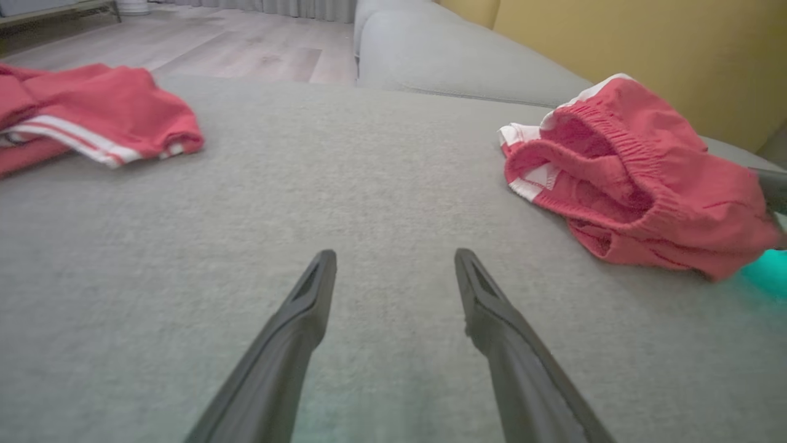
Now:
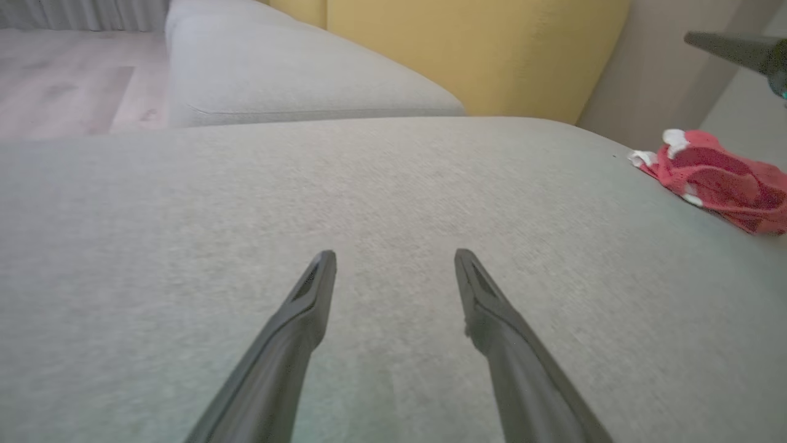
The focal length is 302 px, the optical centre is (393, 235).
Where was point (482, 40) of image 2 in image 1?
[661, 52]
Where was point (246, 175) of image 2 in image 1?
[468, 120]
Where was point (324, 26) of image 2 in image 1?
[491, 26]
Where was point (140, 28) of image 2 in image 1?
[327, 18]
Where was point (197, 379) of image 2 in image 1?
[468, 197]
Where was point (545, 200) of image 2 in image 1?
hidden
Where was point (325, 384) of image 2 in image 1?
[531, 219]
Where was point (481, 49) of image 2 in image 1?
[658, 61]
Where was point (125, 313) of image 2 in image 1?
[426, 164]
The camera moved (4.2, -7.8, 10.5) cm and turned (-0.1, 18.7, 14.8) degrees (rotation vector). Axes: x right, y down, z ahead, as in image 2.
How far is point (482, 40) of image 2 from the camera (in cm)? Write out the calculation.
Match in image 1: (661, 52)
Lens distortion: too large to triangulate
Estimated depth ≈ 64.6 cm
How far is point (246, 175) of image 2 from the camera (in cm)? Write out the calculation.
Match in image 1: (468, 120)
Lens distortion: small
Corrected for the turn = (468, 120) rotated by (0.1, -18.7, -14.8) degrees = (338, 118)
Shift in x = 338 - 246 = 92 px
Pixels from centre = 338 - 393 = -55 px
Depth = (focal length · move right - pixels from centre · move ahead) / shift = (302 · 4.2 - (-55) · 10.5) / 92 = (1268.4 - (-577.5)) / 92 = 1845.9 / 92 = 20.1 cm
